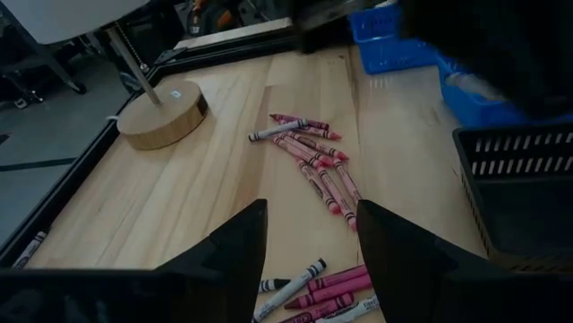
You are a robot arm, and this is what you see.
| the magenta crayon at (x=361, y=283) fingertip range (inches) | 5.5 |
| the pinkish-red crayon at (x=319, y=125) along-axis offset from the gripper tips (inches) | 10.3 |
| sideways move to the pinkish-red crayon at (x=319, y=125) (inches; use signs: + is right) | +1.1 |
| the silvery-grey crayon at (x=317, y=267) forward separation from fingertips along the gripper's axis (inches) | 3.8 |
| the silvery-grey crayon at (x=317, y=267) alignment move from the tool axis (inches; positive means right and up) | +0.5, -4.1 |
